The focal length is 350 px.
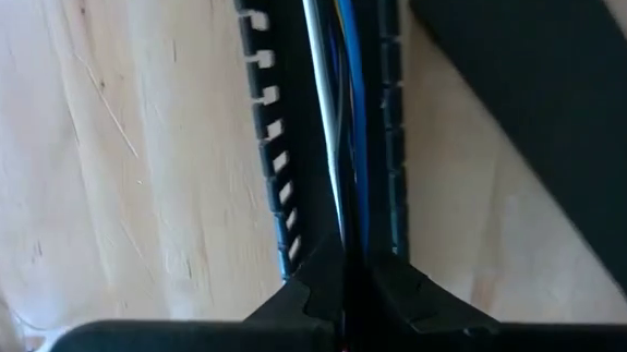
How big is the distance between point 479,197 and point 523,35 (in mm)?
70

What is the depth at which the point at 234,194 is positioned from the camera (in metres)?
0.186

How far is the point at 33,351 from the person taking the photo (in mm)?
256

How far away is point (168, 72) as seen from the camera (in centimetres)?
17.2

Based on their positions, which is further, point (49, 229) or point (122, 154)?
point (49, 229)

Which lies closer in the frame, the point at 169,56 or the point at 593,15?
the point at 593,15

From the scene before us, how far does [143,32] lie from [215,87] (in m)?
0.043

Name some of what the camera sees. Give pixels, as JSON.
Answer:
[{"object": "slotted channel", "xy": [277, 149]}]

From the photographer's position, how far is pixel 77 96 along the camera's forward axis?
7.28 inches

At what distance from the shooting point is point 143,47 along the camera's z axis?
0.170m

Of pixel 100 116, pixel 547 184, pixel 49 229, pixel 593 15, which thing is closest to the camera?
pixel 593 15

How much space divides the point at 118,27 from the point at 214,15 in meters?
0.050

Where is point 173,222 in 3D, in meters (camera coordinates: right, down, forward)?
(-0.079, 0.027, 0.199)

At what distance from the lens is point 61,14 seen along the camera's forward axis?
6.78 inches

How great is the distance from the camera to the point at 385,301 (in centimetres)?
6.7

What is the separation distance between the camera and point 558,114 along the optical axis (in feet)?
0.483

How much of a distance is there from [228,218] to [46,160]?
0.113 m

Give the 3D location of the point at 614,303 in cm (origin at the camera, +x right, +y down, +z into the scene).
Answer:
(14.6, 6.2, 16.8)
